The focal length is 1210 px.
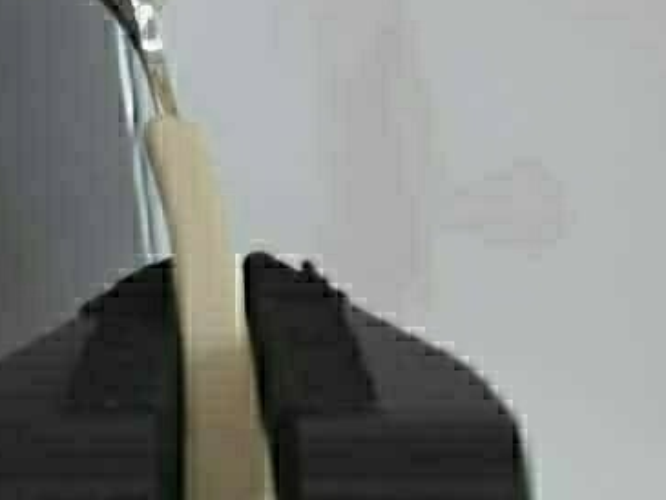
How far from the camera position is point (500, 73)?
900 millimetres

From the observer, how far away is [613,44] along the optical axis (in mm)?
883

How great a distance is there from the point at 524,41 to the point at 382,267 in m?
0.22

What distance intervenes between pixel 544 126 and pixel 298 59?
19.1 centimetres

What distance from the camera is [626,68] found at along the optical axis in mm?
892

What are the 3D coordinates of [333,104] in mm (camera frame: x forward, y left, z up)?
(914, 0, 109)

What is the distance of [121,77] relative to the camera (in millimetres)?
761

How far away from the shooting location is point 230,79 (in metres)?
0.90

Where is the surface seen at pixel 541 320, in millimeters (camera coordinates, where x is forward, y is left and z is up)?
(940, -159, -54)

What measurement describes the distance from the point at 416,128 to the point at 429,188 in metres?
0.05

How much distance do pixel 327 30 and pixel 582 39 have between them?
0.599ft

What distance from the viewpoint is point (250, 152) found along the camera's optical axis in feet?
3.07

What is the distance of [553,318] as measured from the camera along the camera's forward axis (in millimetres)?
937

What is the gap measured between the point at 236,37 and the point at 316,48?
0.06 m

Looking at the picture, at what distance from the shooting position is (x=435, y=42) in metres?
0.89

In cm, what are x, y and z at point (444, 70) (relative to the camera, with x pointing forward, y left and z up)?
(89.9, -8.1, 13.2)

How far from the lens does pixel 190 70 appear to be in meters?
0.90

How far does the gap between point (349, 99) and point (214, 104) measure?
102 millimetres
